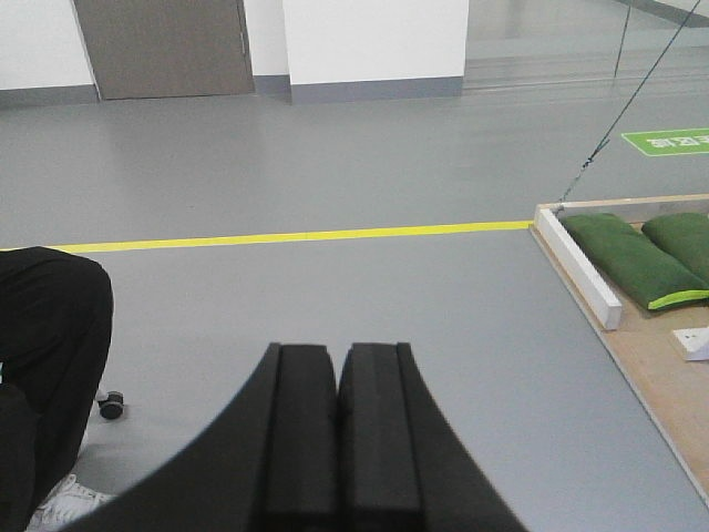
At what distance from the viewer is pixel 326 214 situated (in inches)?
80.34

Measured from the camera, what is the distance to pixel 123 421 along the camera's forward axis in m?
1.268

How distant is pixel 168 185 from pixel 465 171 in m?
1.251

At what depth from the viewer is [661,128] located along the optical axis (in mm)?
2557

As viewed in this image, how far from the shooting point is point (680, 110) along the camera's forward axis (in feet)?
8.907

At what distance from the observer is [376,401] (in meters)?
0.105

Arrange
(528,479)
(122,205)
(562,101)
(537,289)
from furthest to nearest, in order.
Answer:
(562,101) > (122,205) > (537,289) > (528,479)

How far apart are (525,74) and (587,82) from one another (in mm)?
338

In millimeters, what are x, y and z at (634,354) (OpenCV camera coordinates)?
(712, 270, 1330)

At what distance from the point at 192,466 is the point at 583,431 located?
4.144 feet

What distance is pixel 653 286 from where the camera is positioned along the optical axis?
142.5 centimetres

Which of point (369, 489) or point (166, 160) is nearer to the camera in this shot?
point (369, 489)

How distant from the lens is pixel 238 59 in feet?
10.613

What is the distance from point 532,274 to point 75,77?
9.595ft

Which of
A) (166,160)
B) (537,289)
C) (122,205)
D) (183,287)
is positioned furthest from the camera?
(166,160)

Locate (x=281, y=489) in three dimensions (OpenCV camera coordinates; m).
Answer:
(-0.009, 0.039, 0.086)

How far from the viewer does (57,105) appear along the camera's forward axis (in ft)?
11.063

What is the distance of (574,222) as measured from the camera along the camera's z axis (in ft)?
5.656

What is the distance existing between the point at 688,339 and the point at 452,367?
0.560 metres

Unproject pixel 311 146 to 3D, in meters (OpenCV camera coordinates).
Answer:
(-0.131, -0.452, 2.600)

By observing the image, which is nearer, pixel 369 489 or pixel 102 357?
pixel 369 489

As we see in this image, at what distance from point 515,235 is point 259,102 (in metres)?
1.902

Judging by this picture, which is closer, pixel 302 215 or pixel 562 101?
pixel 302 215
